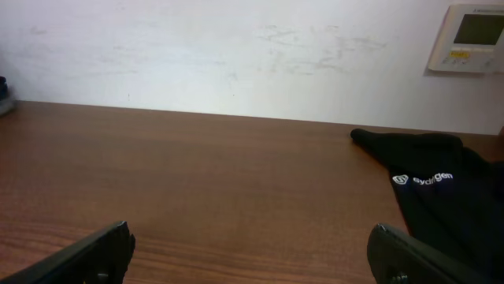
> Was the camera aimed too far left to have the black garment at (446, 182) centred?
yes
> To get farther from the small white logo at (399, 178), which way should the gripper slide sideways in the camera's view, left or right?
left
> Would the part of the black garment at (446, 182) survive a crop that discards the left half of the image?
yes
